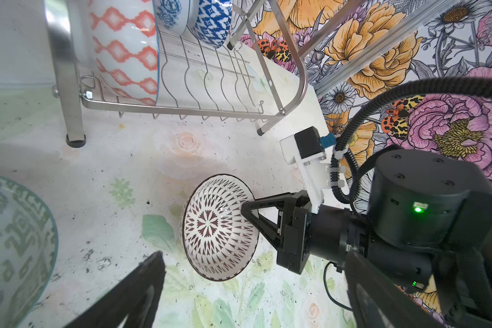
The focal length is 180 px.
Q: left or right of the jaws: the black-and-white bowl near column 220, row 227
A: left
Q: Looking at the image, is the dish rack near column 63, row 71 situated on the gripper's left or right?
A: left
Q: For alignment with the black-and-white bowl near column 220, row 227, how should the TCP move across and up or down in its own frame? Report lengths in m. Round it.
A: left: 0.05 m, down: 0.12 m
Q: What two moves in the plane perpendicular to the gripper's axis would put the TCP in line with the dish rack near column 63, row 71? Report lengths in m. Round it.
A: left: 0.14 m, up: 0.08 m
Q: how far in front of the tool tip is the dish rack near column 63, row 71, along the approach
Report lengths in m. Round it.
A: approx. 0.08 m
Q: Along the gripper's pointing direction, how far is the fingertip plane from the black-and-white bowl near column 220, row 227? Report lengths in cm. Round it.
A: approx. 14 cm
